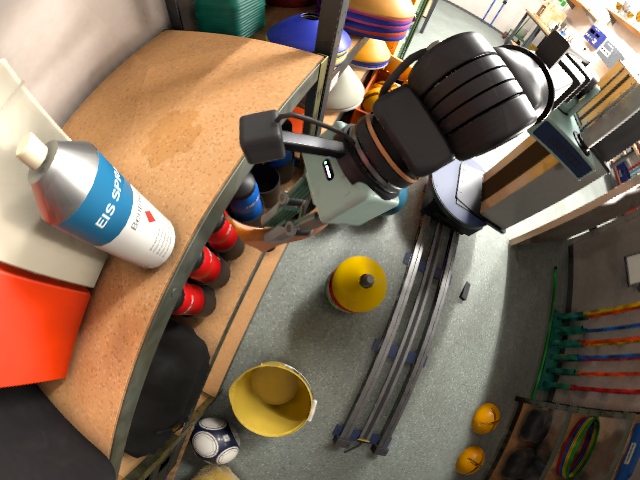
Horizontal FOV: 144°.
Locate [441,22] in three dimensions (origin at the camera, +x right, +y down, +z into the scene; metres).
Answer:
(1.706, -3.055, 2.339)

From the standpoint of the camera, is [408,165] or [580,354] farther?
[580,354]

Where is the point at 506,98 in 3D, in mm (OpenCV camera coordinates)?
(104, -79, 99)

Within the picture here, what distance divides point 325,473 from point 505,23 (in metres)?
6.59

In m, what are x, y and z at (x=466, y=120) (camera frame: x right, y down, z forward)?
(0.083, -0.068, 0.117)

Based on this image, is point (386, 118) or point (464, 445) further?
point (464, 445)

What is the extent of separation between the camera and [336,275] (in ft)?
3.01

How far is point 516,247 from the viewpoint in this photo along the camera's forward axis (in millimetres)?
1343

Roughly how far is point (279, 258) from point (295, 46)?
2.644 ft

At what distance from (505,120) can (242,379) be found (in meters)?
0.97

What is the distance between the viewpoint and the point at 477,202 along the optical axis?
1073 millimetres

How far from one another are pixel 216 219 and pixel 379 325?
1.00 meters

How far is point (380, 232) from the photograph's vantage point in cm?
123.6

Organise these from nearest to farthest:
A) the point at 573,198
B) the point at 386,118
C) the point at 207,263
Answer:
the point at 386,118 < the point at 207,263 < the point at 573,198

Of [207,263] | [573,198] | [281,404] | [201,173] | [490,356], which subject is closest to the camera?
[201,173]

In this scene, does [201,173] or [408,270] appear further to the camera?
[408,270]

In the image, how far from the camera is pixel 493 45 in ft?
8.11

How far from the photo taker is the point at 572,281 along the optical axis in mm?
1295

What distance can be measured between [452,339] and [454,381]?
0.771ft

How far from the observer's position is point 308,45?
15.82 inches

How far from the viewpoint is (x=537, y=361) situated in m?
1.13

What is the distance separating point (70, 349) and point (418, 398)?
1.31m

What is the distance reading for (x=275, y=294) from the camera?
1086mm
